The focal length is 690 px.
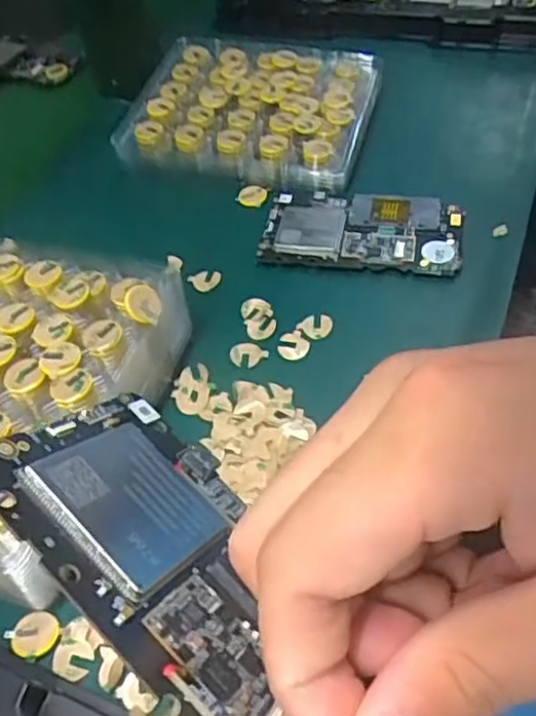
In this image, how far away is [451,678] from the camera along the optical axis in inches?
5.54

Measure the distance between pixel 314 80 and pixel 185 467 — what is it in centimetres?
41.0

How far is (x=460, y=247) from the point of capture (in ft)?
1.39

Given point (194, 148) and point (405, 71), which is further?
point (405, 71)

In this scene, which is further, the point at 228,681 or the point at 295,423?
the point at 295,423

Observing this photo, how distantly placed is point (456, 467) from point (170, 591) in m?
0.07

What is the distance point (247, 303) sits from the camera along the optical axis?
1.358 ft

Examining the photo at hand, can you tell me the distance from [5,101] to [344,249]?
1.281 feet

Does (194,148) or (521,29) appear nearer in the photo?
(194,148)

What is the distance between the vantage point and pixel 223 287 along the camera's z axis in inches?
16.88

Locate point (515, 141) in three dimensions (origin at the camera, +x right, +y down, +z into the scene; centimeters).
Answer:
(18.4, -16.1, 50.6)

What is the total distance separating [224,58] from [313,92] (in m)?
0.09

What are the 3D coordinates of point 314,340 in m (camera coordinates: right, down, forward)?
(0.027, -0.010, 0.396)

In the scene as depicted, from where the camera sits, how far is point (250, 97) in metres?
0.51

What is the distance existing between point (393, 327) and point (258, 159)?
162mm

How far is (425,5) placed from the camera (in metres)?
0.62

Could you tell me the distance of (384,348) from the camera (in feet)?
1.29

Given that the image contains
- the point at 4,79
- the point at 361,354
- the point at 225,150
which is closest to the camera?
the point at 361,354

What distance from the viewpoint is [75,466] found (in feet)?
0.56

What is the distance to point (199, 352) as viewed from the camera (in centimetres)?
39.3

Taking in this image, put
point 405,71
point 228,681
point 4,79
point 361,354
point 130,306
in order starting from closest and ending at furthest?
point 228,681, point 130,306, point 361,354, point 405,71, point 4,79

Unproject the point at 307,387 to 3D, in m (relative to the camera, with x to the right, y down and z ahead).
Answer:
(0.021, 0.016, 0.374)
